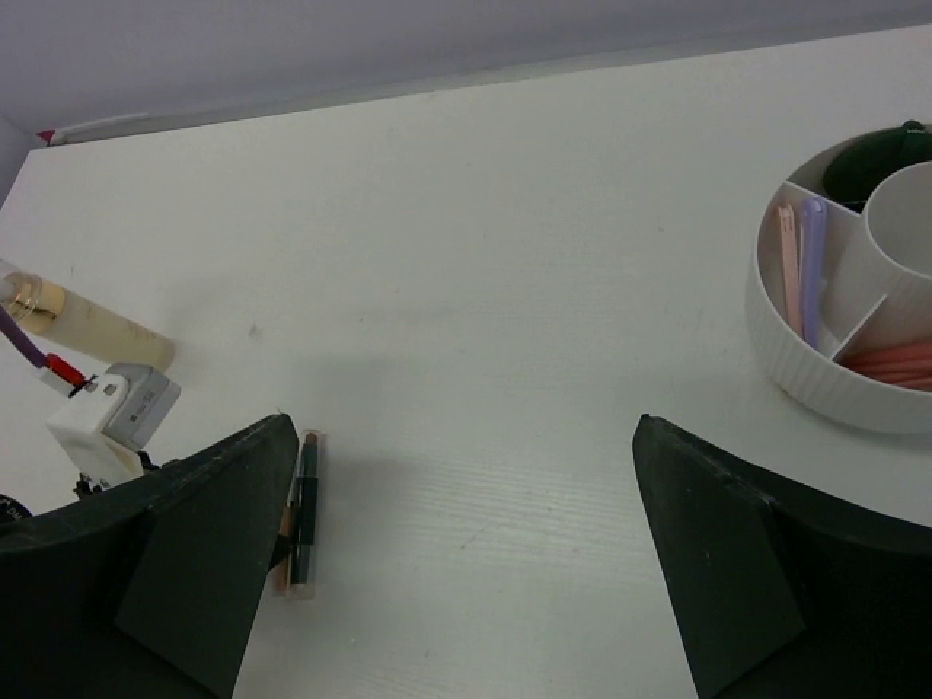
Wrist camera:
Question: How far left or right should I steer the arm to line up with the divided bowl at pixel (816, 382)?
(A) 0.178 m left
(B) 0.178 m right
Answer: B

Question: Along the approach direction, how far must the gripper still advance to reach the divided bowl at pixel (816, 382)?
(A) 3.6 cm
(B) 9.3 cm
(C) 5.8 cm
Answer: B

